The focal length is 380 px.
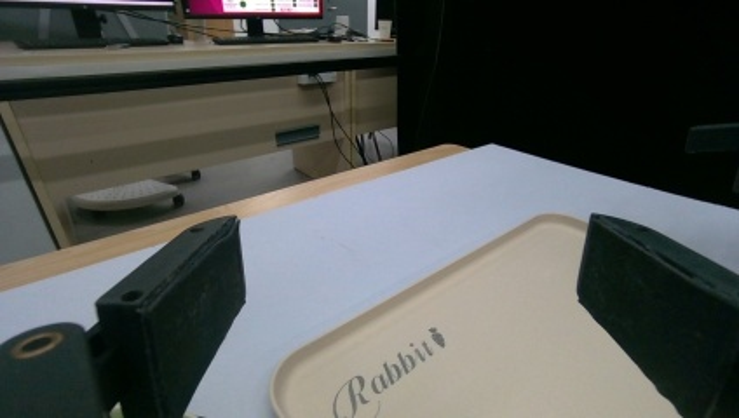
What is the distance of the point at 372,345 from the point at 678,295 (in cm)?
23.2

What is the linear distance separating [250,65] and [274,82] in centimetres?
35.5

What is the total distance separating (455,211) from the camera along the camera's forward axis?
47.6 cm

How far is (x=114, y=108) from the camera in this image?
1.15m

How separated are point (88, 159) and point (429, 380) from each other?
1317 mm

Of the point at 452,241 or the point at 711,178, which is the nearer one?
the point at 452,241

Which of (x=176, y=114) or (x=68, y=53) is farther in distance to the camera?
(x=176, y=114)

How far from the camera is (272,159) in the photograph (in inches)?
90.62

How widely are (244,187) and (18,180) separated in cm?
94.8

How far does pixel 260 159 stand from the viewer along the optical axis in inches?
90.52

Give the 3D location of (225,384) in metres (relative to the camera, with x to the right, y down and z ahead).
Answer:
(-0.096, 0.116, 0.249)

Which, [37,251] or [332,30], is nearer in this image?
[37,251]

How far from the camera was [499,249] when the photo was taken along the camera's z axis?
15.48 inches

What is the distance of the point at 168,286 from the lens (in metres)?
0.07

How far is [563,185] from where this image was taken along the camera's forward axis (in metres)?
0.55

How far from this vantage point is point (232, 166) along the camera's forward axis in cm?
219.1

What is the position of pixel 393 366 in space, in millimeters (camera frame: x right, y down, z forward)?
(16, 109, 261)

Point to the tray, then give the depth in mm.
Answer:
[488,347], 277 mm
